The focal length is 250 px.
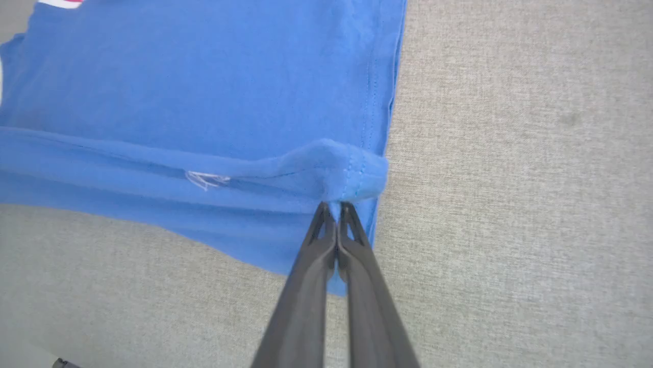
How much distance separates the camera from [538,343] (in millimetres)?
128

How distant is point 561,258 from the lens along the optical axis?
13.2 centimetres

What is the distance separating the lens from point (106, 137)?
0.206 meters

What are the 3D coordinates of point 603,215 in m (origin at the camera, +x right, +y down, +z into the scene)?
(0.151, 0.018, 0.131)

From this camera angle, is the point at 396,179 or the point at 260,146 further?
the point at 260,146

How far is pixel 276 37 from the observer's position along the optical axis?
19.2 centimetres

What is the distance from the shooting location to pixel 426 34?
0.170 meters

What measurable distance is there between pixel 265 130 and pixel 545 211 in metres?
0.178

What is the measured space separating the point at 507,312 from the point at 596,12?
0.199 m

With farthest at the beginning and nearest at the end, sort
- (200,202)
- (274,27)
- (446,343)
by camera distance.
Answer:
(274,27)
(200,202)
(446,343)

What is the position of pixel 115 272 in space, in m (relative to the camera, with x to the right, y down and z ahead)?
(-0.168, 0.072, 0.194)

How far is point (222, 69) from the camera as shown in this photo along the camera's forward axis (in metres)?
0.195

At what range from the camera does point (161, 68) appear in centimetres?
20.8

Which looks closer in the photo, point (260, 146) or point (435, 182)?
point (435, 182)

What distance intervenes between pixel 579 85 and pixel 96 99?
1.195 feet

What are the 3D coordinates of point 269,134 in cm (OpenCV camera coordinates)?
(-4.0, -3.3, 17.7)

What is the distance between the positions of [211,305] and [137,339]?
0.074 meters

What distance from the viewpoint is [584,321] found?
126mm

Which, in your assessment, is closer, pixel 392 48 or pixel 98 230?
pixel 392 48

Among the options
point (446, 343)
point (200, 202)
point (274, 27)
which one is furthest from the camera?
point (274, 27)

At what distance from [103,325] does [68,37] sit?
0.279 metres

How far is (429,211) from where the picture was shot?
5.83 inches

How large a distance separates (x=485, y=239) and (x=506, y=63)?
11.0cm
